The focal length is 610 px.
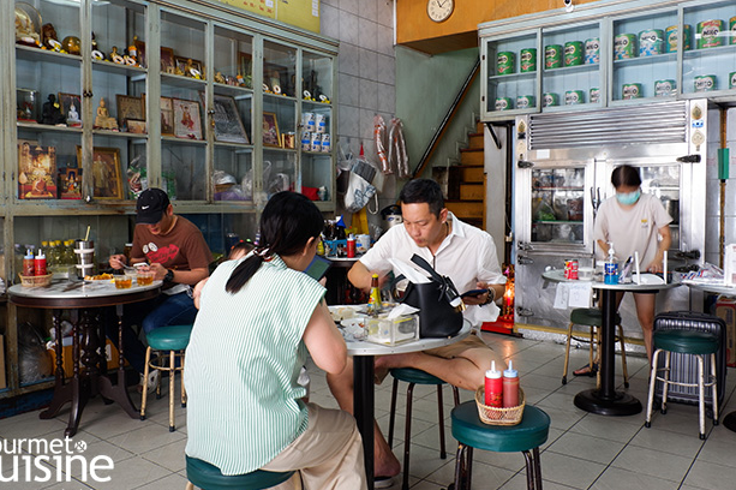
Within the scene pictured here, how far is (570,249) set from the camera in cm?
595

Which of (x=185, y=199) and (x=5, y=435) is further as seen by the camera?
(x=185, y=199)

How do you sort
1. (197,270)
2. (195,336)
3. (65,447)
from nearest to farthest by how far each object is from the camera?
(195,336)
(65,447)
(197,270)

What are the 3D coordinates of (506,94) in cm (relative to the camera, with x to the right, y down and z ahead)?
(153, -168, 671)

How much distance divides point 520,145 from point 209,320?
492 cm

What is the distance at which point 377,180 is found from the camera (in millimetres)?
6988

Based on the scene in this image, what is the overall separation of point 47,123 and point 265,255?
10.1ft

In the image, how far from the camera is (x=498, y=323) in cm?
679

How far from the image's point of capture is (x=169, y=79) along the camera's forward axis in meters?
5.01

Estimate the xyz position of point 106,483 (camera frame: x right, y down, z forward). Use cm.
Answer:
(-131, 120, 313)

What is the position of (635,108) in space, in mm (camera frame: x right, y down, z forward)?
(2496, -1270, 5602)

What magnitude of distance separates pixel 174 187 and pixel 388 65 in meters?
3.44

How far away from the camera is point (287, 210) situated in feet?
6.88

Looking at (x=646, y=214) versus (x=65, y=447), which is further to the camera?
(x=646, y=214)

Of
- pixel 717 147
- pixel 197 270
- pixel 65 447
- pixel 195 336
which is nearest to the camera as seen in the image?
pixel 195 336

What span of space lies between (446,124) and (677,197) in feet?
11.2

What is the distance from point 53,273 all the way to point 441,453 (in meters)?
2.88

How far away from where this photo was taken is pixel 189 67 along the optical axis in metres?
5.15

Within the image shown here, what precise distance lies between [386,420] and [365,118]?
400 cm

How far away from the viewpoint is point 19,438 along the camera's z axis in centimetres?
373

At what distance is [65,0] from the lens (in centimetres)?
442

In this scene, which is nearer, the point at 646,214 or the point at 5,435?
the point at 5,435

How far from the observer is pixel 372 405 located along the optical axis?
2583 mm
